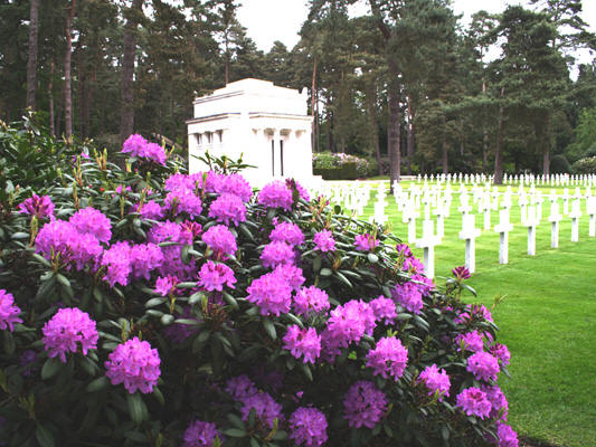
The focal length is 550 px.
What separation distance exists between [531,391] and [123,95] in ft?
57.4

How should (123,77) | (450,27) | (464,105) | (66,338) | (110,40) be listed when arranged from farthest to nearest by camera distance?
(110,40) > (464,105) > (450,27) > (123,77) > (66,338)

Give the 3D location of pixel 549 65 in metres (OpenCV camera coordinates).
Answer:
(16.16, -10.16, 35.45)

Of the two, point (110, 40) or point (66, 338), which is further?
point (110, 40)

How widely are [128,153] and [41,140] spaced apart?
1146 millimetres

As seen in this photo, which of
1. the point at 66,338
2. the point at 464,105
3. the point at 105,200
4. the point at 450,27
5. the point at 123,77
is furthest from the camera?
the point at 464,105

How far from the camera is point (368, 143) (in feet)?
174

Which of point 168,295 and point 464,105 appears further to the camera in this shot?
point 464,105

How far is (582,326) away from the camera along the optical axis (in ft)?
18.1

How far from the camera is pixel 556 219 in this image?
34.2 ft

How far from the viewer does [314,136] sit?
59.8 metres

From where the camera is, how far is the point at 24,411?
5.77 ft

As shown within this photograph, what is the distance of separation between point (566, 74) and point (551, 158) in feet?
25.9

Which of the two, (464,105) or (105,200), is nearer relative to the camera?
(105,200)

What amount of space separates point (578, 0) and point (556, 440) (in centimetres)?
4392

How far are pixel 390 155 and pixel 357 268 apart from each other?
25.6 metres

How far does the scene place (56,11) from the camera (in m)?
29.6

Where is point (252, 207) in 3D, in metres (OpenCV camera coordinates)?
(-0.22, -0.08, 2.66)

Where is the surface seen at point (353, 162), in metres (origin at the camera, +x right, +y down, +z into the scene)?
(4.73, -5.15, 46.68)

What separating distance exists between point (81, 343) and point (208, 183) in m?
1.03

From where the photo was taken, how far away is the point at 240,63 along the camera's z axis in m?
55.0

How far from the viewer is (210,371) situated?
1968 mm

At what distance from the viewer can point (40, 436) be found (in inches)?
66.2
